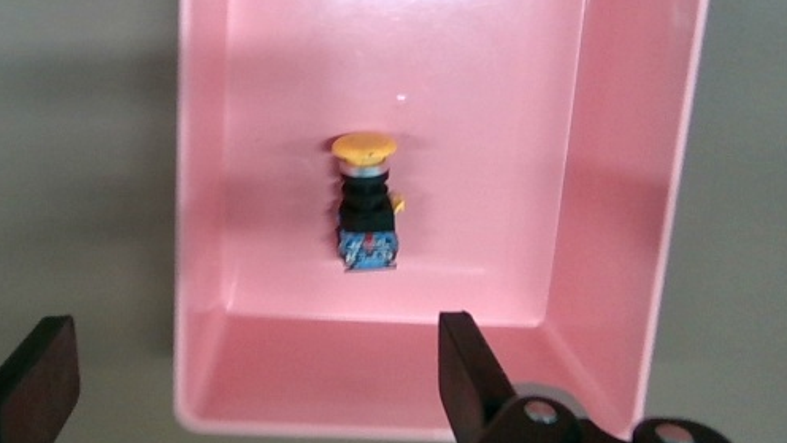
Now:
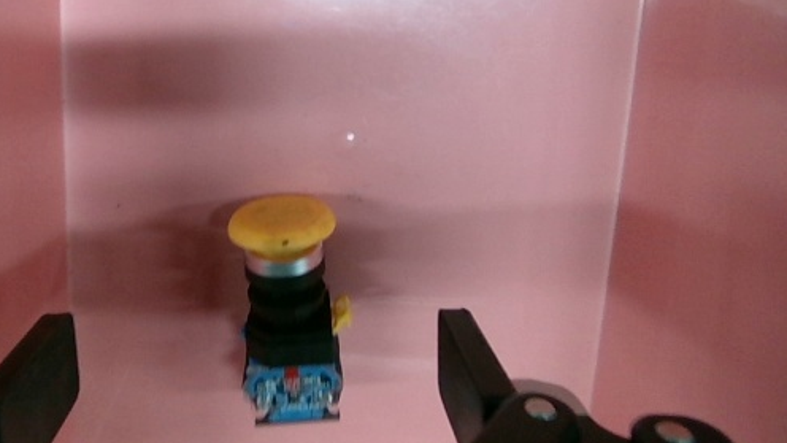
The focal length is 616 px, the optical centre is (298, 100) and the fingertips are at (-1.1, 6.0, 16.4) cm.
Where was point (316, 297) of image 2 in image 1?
[384, 191]
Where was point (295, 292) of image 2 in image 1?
[372, 186]
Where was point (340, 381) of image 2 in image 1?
[397, 244]
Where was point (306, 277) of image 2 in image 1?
[378, 178]
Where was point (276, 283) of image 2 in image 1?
[361, 180]
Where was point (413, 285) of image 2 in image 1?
[440, 192]
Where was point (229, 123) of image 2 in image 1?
[329, 87]
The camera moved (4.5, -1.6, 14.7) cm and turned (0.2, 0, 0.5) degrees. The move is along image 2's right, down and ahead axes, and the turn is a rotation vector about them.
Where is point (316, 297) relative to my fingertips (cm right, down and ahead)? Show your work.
In image 1: (384, 191)
Lens distortion: small
Corrected for the turn = (384, 191) rotated by (-0.2, 0, -0.5) degrees = (385, 192)
Parallax in y = 192 - 297 = -105 px
Pixels from centre = 192 - 100 = 92 px
Depth = (focal length * move down - pixels from centre * move ahead) / parallax = (616 * (-1.6) - 92 * 14.7) / (-105) = (-985.6 - 1352.4) / (-105) = -2338 / (-105) = 22.3 cm
Right of the camera = (x - centre x) * depth / focal length = (316 - 298) * 22.3 / 616 = 0.7 cm
Down from the camera = (y - centre y) * depth / focal length = (297 - 100) * 22.3 / 616 = 7.1 cm
From the fingertips = (right, down, depth) - fingertips = (0.7, 7.1, 22.3) - (-1.1, 6.0, 16.4) = (1.8, 1.1, 5.9) cm
Between the fingers? no
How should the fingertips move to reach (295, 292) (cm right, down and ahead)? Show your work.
In image 1: (372, 186)
Lens distortion: small
Corrected for the turn = (372, 186) rotated by (-0.2, 0, -0.5) degrees = (373, 188)
Parallax in y = 188 - 292 = -104 px
Pixels from centre = 188 - 100 = 88 px
Depth = (focal length * move down - pixels from centre * move ahead) / parallax = (616 * (-1.6) - 88 * 14.7) / (-104) = (-985.6 - 1293.6) / (-104) = -2279.2 / (-104) = 21.9 cm
Right of the camera = (x - centre x) * depth / focal length = (295 - 298) * 21.9 / 616 = -0.1 cm
Down from the camera = (y - centre y) * depth / focal length = (292 - 100) * 21.9 / 616 = 6.8 cm
From the fingertips = (right, down, depth) - fingertips = (-0.1, 6.8, 21.9) - (-1.1, 6.0, 16.4) = (1.0, 0.8, 5.5) cm
Between the fingers? no
